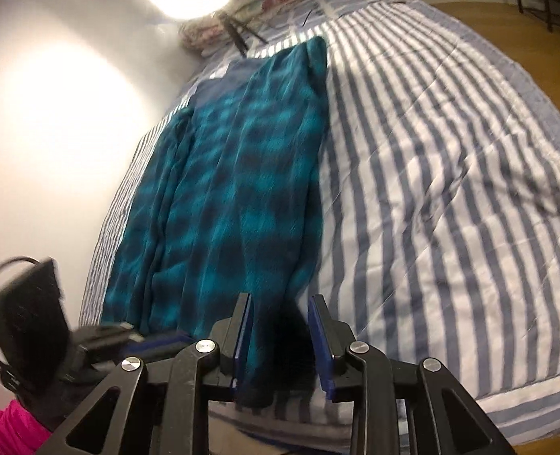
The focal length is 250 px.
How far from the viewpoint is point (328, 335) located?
0.084 meters

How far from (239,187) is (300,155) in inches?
3.10

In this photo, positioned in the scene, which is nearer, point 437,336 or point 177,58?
point 437,336

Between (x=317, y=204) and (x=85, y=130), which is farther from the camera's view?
(x=85, y=130)

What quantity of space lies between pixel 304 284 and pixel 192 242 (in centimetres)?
16.8

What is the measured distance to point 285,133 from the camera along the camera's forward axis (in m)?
0.291

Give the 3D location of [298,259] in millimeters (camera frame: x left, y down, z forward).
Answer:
(-17, 29, 225)

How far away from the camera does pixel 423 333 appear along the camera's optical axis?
0.472 feet

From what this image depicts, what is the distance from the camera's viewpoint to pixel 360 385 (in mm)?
63

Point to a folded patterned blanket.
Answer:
(258, 0)

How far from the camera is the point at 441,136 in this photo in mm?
194

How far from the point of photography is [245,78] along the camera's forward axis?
0.488 m

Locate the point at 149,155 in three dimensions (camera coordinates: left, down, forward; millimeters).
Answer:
(382, -213, 635)

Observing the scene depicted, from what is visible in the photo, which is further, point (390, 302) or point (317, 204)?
point (317, 204)

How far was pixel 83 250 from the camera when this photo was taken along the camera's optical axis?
0.587 m

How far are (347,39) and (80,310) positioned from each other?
981 millimetres

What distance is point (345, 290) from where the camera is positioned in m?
0.191

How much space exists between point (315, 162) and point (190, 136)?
308mm
